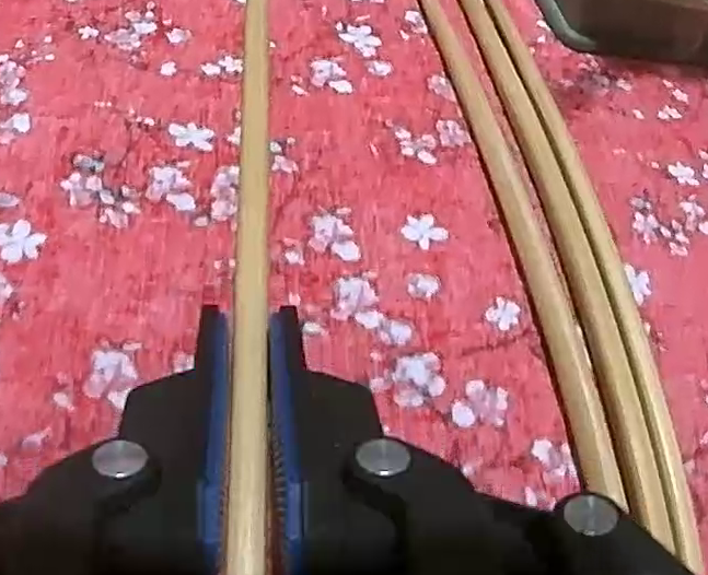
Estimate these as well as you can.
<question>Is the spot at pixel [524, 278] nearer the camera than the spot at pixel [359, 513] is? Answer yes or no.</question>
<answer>No.</answer>
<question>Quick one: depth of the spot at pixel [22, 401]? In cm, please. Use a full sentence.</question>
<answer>The distance between the lens and the spot at pixel [22, 401] is 11.4 centimeters.</answer>
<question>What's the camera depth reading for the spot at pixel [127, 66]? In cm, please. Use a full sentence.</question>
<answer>The distance between the camera and the spot at pixel [127, 66] comes out to 16.0 centimeters.</answer>
